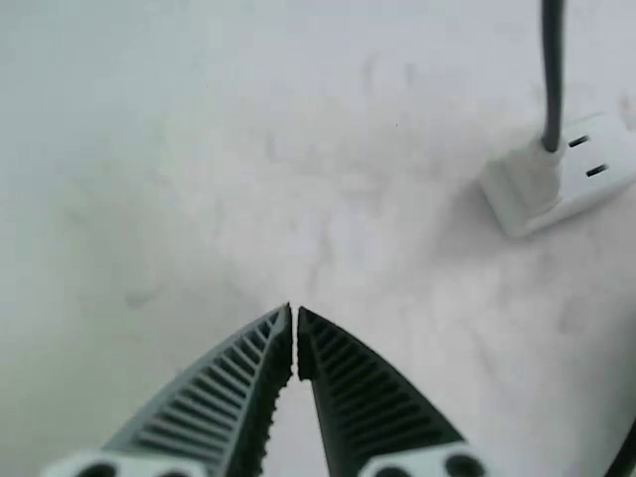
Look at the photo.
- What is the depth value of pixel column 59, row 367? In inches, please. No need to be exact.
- 7 inches
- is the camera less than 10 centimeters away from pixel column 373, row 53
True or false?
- false
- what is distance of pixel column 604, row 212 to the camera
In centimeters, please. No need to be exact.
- 17 centimeters
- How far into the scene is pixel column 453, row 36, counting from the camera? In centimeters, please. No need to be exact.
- 20 centimeters
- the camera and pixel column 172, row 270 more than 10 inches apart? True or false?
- false
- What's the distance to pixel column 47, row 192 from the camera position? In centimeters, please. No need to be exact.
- 21 centimeters
